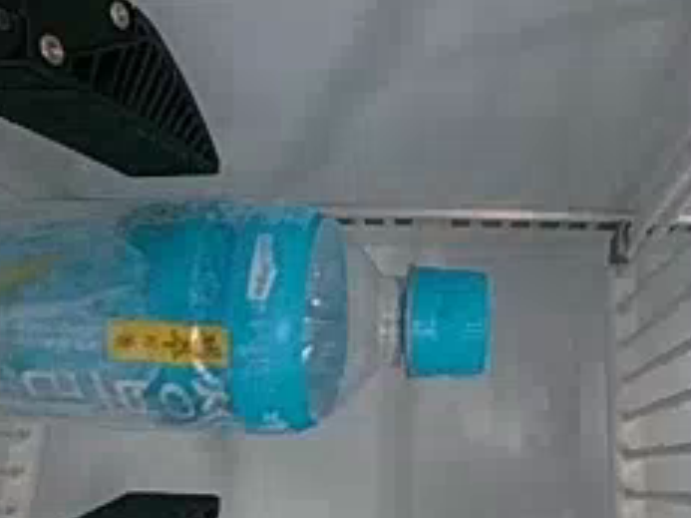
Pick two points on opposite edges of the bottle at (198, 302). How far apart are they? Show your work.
Actual size ≈ 5.6 cm
Edges: (196, 425), (200, 203)
Size in the image = √((200 − 196)² + (425 − 203)²) = 222 px
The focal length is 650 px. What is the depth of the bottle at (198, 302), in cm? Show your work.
Depth = focal length × actual size / size in the image = 650 × 5.6 / 222 = 16.4 cm
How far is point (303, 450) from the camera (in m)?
0.33
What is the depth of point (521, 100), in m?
0.22
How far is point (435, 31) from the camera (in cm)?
18.5
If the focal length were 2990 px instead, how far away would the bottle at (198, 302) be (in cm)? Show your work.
Depth = focal length × actual size / size in the image = 2990 × 5.6 / 222 = 75.4 cm
